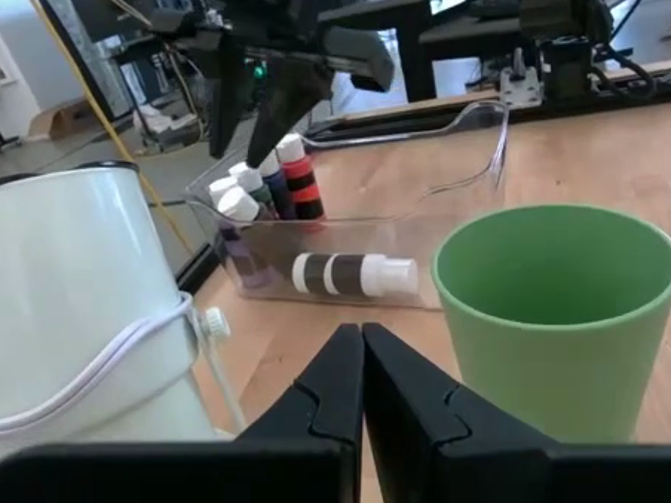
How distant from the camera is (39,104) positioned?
209.70 inches

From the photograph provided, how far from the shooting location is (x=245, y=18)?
0.33 meters

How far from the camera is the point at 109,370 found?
16.5 cm

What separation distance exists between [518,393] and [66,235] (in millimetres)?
175

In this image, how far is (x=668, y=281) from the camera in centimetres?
16.5

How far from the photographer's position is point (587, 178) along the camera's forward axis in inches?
18.91

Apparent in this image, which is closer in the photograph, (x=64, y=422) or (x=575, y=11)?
(x=64, y=422)

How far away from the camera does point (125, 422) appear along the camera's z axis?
18.3cm

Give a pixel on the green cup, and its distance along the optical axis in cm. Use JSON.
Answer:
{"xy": [560, 309], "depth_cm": 22.7}

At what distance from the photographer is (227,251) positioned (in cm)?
41.3

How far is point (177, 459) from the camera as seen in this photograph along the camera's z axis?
1.36 inches

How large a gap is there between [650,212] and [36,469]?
18.63 inches

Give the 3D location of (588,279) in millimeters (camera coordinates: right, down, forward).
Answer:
(109, 12, 212)

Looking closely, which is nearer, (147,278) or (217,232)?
(147,278)

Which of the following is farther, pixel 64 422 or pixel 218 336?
pixel 218 336

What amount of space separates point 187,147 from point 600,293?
4354 mm

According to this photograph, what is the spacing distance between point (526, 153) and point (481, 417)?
0.55m

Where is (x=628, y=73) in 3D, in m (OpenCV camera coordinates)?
(0.378, -0.230, 0.638)
